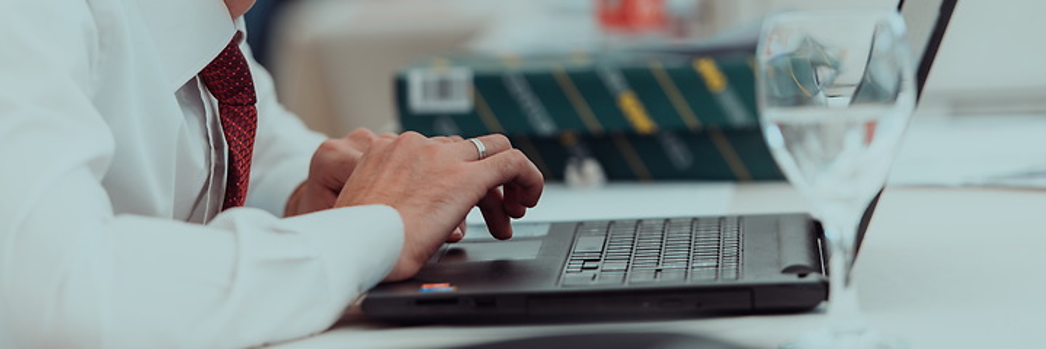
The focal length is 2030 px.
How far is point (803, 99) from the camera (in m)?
1.09
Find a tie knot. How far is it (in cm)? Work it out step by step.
Position in the image: (230, 76)
Endpoints: (234, 103), (236, 32)
Apparent size = √((236 − 234)² + (103 − 32)²) = 71 px
Physical size ≈ 5.3 cm
Depth = focal length × physical size ÷ apparent size = 2030 × 5.3 ÷ 71 = 151.5 cm
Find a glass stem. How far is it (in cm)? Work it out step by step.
Position in the image: (841, 278)
Endpoints: (840, 213), (845, 336)
Apparent size = √((845 − 840)² + (336 − 213)²) = 123 px
Physical size ≈ 6.8 cm
Depth = focal length × physical size ÷ apparent size = 2030 × 6.8 ÷ 123 = 112.2 cm
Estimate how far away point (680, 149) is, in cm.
190.8
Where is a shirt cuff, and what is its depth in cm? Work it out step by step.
Position in the image: (354, 245)
Endpoints: (285, 220), (397, 259)
Apparent size = √((397 − 285)² + (259 − 220)²) = 119 px
Physical size ≈ 7.3 cm
Depth = focal length × physical size ÷ apparent size = 2030 × 7.3 ÷ 119 = 124.5 cm
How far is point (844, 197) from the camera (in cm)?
110.6
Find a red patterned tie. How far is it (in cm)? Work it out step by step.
Position in the image: (234, 115)
Endpoints: (236, 32), (240, 205)
Apparent size = √((240 − 236)² + (205 − 32)²) = 173 px
Physical size ≈ 12.8 cm
Depth = focal length × physical size ÷ apparent size = 2030 × 12.8 ÷ 173 = 150.2 cm
